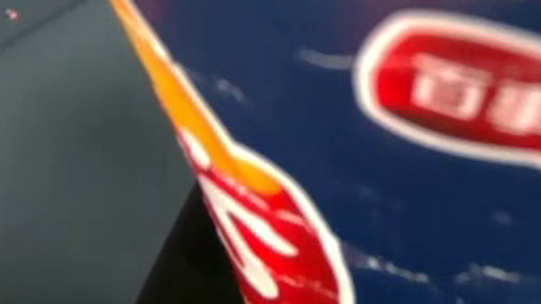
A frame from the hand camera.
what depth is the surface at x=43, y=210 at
30.4 centimetres

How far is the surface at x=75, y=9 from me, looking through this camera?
37.2 centimetres

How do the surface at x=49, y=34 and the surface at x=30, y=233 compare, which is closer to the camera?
the surface at x=30, y=233

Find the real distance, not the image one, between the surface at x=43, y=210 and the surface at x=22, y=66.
8.4 centimetres

